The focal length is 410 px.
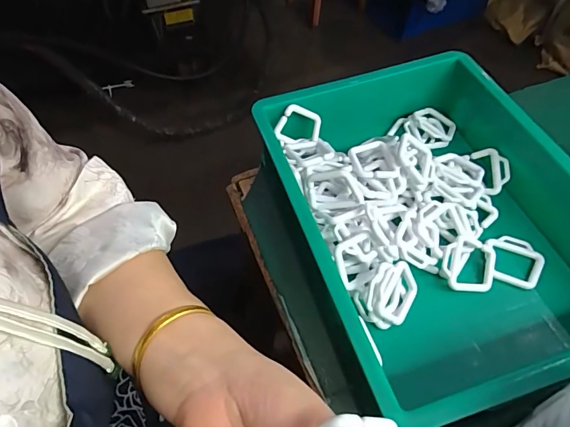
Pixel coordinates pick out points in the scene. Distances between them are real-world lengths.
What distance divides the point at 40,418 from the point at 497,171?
463 millimetres

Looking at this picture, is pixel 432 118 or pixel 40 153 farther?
pixel 432 118

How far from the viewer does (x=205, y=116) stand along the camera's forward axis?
69.34 inches

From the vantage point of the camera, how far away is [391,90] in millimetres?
491

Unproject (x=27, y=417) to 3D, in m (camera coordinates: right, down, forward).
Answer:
(-0.115, 0.092, 0.177)

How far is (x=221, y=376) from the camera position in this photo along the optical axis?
226 millimetres

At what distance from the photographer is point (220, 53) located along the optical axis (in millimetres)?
1561

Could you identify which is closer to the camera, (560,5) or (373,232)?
(373,232)

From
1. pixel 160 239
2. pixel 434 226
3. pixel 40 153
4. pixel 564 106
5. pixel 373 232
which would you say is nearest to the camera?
pixel 40 153

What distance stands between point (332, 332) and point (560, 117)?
451 mm

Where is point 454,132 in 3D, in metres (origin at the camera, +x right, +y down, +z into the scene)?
(0.210, -0.102, 0.519)

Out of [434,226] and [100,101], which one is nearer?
[434,226]

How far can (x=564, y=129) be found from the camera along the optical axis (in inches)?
22.25

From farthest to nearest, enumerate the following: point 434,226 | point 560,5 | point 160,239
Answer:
point 560,5 → point 434,226 → point 160,239

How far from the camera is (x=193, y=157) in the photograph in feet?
5.162

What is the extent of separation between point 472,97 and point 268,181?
0.258m

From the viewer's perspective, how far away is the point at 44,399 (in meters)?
0.187

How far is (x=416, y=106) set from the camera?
519mm

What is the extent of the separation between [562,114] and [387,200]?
338mm

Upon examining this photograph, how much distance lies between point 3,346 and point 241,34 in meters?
1.582

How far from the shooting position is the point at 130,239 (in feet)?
0.933

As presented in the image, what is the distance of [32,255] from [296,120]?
0.323 metres

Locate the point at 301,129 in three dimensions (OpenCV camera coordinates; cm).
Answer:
(1.8, -9.9, 47.6)
